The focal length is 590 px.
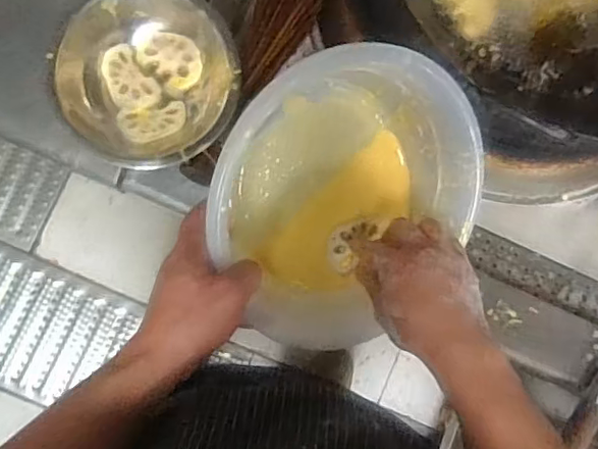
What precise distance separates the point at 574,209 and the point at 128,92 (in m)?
0.55

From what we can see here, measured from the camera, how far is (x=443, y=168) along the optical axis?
1.880ft

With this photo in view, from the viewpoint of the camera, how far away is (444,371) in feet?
1.49

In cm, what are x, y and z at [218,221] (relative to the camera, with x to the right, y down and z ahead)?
(-6.1, -0.2, 44.8)

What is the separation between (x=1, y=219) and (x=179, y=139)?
2.897 ft

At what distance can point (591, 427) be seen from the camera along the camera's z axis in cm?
65.6

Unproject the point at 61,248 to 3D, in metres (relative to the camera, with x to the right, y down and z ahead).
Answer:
(-0.537, 0.054, 1.332)

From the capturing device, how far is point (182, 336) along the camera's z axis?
410 mm

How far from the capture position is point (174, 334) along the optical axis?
40.9 centimetres

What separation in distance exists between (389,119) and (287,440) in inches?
12.48

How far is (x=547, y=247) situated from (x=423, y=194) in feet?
0.80

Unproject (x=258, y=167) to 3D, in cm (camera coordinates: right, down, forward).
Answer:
(-3.8, -5.3, 55.2)

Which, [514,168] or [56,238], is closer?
[514,168]

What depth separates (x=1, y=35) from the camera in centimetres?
66.0

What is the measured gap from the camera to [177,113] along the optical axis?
2.108 ft

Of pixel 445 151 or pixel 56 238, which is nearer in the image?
pixel 445 151

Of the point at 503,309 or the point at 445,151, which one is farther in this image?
the point at 503,309

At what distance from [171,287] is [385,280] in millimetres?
182

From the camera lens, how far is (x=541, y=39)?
0.63m

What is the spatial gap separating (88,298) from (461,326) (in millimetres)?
1047

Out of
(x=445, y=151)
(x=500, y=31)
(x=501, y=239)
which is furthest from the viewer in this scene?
(x=501, y=239)

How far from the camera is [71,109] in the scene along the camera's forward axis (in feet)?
1.95

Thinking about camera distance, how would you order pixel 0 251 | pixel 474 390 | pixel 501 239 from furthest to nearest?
pixel 0 251 > pixel 501 239 > pixel 474 390
